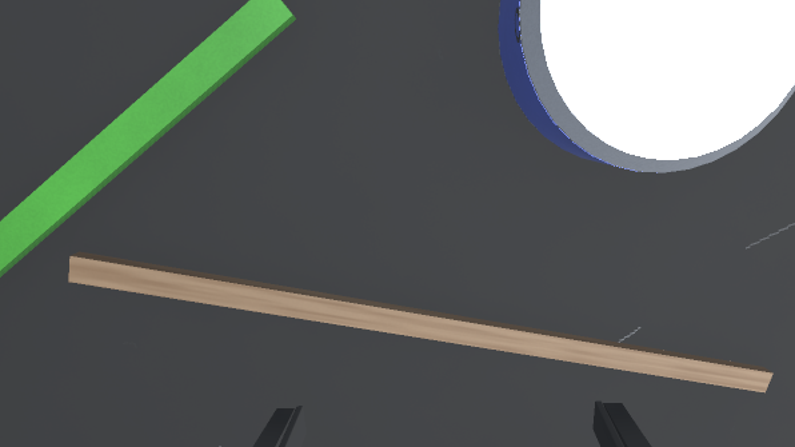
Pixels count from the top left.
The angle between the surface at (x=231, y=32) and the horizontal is 0°.
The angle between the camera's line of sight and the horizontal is 78°.
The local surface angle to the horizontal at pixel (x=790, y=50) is 0°.
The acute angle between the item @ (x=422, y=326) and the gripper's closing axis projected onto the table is 14°.
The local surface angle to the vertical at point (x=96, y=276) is 90°.
